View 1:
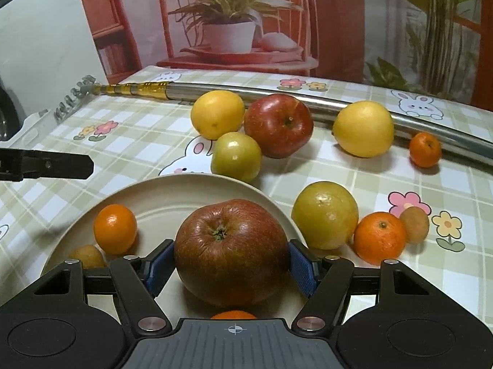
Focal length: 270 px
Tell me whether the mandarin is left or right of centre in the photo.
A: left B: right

A

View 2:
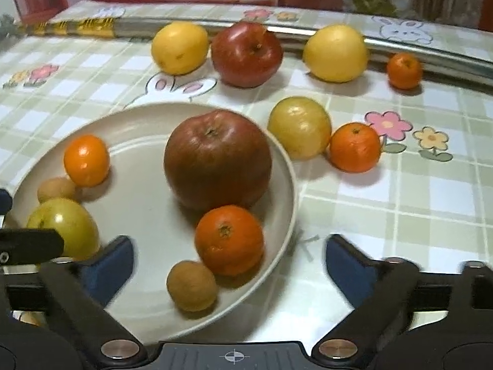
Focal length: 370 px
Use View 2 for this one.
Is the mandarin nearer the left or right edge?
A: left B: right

B

